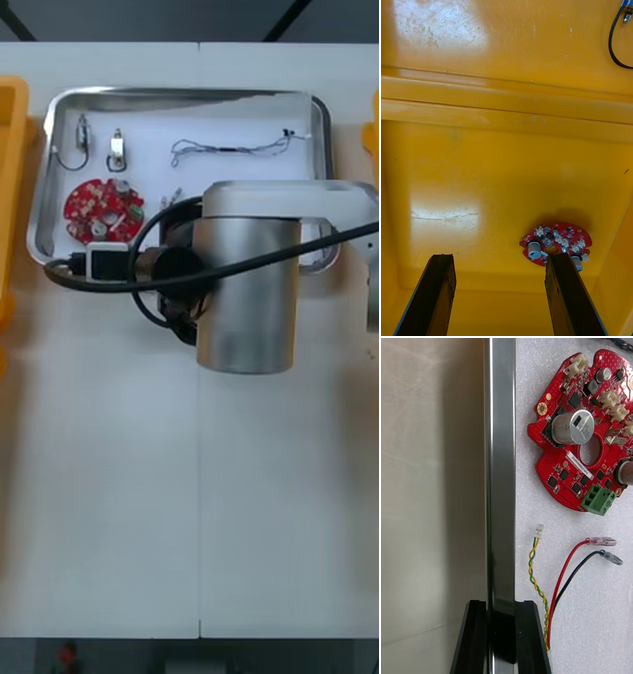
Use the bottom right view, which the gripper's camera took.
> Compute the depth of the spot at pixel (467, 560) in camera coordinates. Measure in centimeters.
Around 12.7 centimeters.
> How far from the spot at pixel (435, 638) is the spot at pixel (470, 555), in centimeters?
Around 5.4 centimeters.
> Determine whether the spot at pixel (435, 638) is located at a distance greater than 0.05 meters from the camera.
Yes.
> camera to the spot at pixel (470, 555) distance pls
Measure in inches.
Around 5.0 inches.
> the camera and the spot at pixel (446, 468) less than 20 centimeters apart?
Yes.
